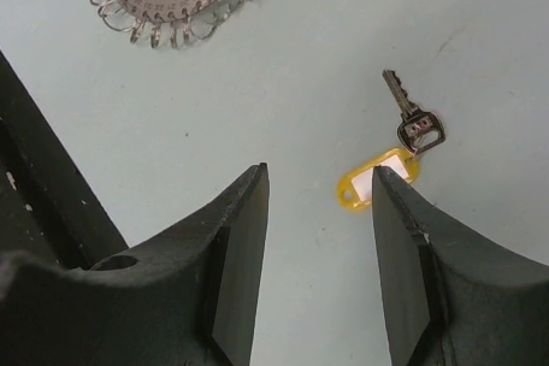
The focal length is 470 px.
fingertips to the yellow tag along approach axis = 5.7 cm
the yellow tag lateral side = right
